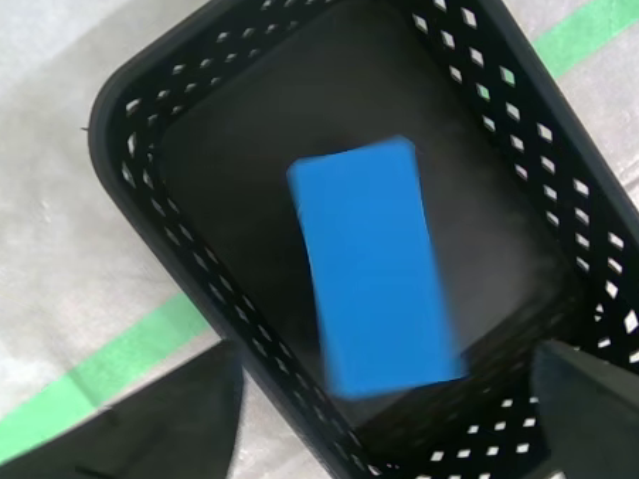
Is point (203, 438) at a shallower depth than point (289, 26)?
[A] Yes [B] No
Answer:
A
Roughly how far is point (540, 128) from point (203, 438) in the actual scene?
[A] 2.3 cm [B] 8.5 cm [C] 4.4 cm [D] 16.4 cm
Answer:
D
How far back from the lens is point (540, 128)?
[A] 11.0 cm [B] 6.1 cm [C] 35.1 cm [D] 19.6 cm
Answer:
D
How far is point (289, 26) from point (393, 98)?
[A] 11.3 cm [B] 7.5 cm [C] 16.8 cm [D] 5.0 cm
Answer:
D
Find the depth of point (353, 435).
[A] 177.8 cm [B] 23.1 cm [C] 90.1 cm [D] 45.6 cm
Answer:
B
the depth at point (403, 415)?
[A] 15.0 cm [B] 23.8 cm [C] 9.5 cm
Answer:
B
How far do you reckon point (353, 435) is from point (403, 415)?
[A] 5.2 cm [B] 2.4 cm
Answer:
B
From this vantage point, how far off is point (485, 325)?
[A] 13.6 cm [B] 42.2 cm [C] 23.9 cm
Answer:
C
